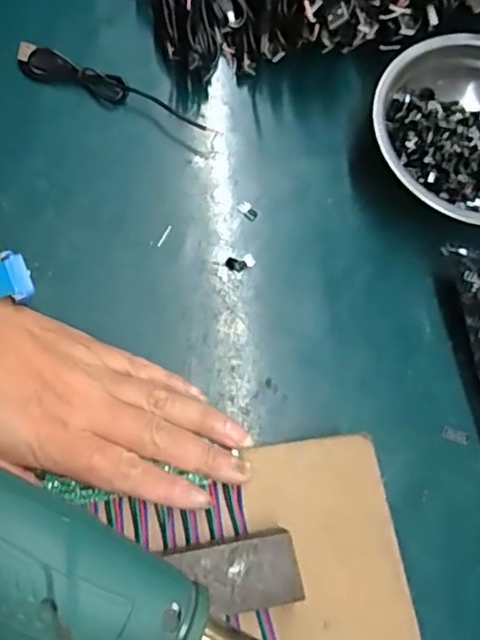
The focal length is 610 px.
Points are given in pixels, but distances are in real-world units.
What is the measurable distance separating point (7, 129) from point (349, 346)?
259mm

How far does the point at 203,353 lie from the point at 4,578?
201 millimetres

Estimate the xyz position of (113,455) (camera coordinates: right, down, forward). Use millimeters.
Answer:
(-63, 65, 297)

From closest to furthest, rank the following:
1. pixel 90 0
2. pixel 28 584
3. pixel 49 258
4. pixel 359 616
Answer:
pixel 28 584
pixel 359 616
pixel 49 258
pixel 90 0

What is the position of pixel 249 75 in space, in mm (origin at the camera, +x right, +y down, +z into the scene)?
(5, -172, 420)

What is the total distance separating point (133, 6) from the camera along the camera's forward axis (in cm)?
42.3

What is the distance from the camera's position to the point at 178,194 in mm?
389

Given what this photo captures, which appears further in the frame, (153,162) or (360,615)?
(153,162)

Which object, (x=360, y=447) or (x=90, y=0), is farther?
(x=90, y=0)

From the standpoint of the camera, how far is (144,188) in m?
0.39

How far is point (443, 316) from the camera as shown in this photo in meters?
0.40

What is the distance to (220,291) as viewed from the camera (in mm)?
383

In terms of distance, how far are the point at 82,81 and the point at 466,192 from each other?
0.26 meters

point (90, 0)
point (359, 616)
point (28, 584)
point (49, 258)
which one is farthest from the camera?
point (90, 0)

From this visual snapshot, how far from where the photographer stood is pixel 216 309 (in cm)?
38.0

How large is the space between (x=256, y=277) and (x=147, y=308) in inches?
2.83

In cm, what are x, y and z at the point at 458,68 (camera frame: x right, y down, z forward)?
(14.1, -17.1, 42.8)

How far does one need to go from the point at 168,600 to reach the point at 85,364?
144mm

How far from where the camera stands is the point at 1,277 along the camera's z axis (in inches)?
12.00

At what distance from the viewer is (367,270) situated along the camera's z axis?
395 millimetres

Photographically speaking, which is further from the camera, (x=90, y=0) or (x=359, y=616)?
(x=90, y=0)

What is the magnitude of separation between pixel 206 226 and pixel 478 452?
0.20 meters

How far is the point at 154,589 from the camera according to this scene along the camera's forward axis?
20.6 cm
